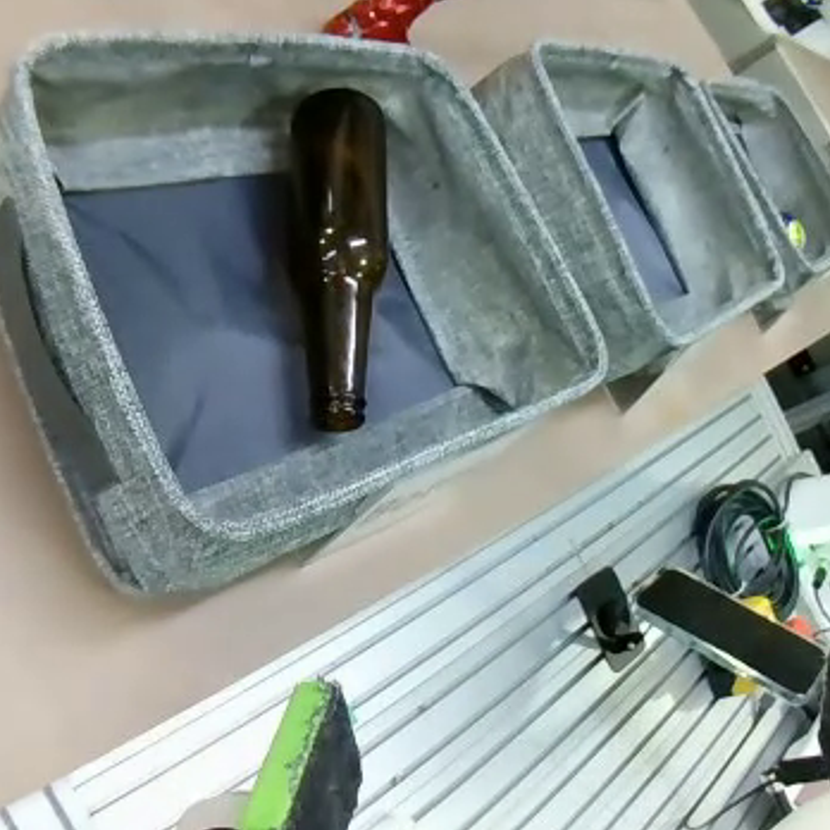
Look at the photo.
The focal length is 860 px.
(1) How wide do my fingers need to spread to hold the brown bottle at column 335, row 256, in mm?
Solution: 47 millimeters
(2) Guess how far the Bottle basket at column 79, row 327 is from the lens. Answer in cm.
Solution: 28.7 centimeters
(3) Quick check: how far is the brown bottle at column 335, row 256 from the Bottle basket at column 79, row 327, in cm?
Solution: 15.8 centimeters
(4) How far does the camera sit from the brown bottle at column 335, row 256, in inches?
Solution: 16.3 inches
